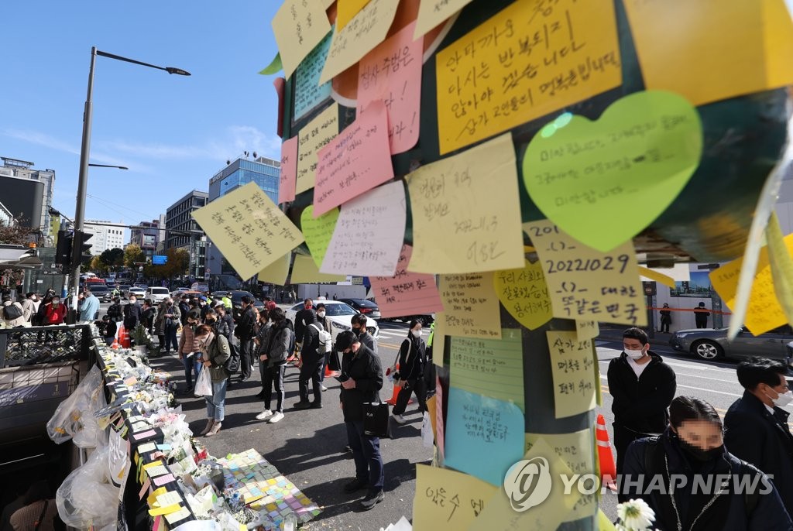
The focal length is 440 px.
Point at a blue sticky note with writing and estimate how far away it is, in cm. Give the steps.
Position in the image: (483, 435)
Edge pixels: (461, 389), (502, 483)
Apparent size = sqrt((502 - 461)^2 + (483 - 389)^2) = 103 px
Real size ≈ 7.3 cm
Depth = focal length * real size / apparent size = 440 * 7.3 / 103 = 31.2 cm
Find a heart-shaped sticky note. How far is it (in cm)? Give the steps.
Position in the image: (614, 166)
Edge pixels: (537, 206), (699, 121)
Apparent size = sqrt((699 - 537)^2 + (206 - 121)^2) = 183 px
Real size ≈ 7.2 cm
Depth = focal length * real size / apparent size = 440 * 7.2 / 183 = 17.3 cm
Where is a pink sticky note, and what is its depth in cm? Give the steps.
Position in the image: (394, 86)
Edge pixels: (393, 35), (399, 152)
Apparent size = sqrt((399 - 393)^2 + (152 - 35)^2) = 117 px
Real size ≈ 7.2 cm
Depth = focal length * real size / apparent size = 440 * 7.2 / 117 = 27.1 cm
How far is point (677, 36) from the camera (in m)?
0.163
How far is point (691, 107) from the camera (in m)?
0.156
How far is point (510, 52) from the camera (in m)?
0.210
